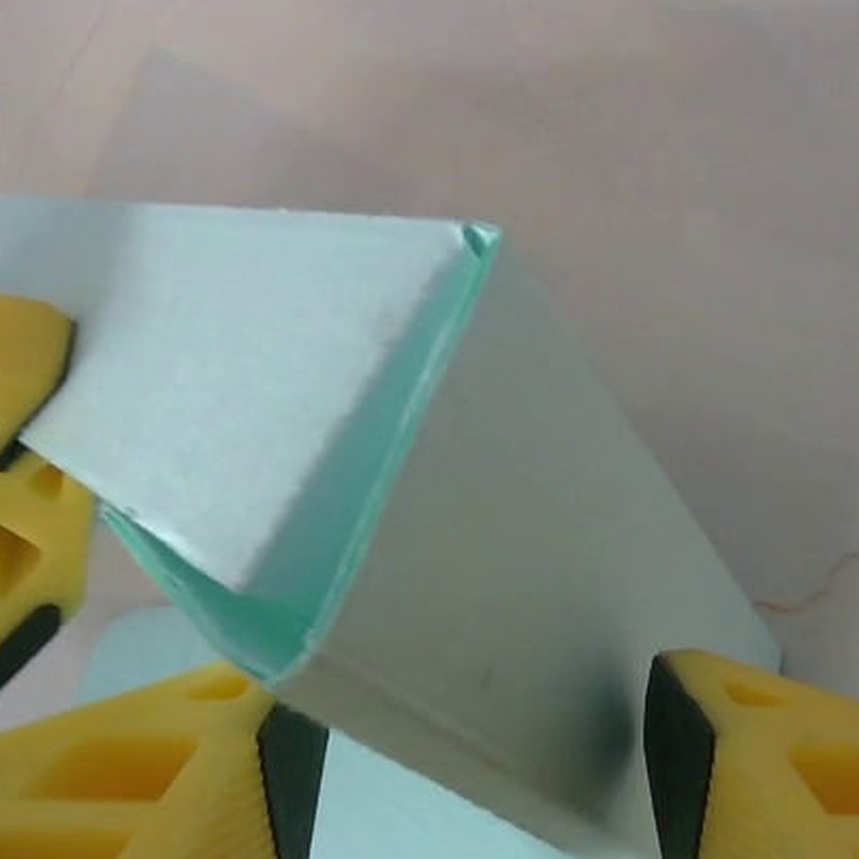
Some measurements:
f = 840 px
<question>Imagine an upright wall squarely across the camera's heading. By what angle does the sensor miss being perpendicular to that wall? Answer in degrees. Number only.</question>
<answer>45</answer>
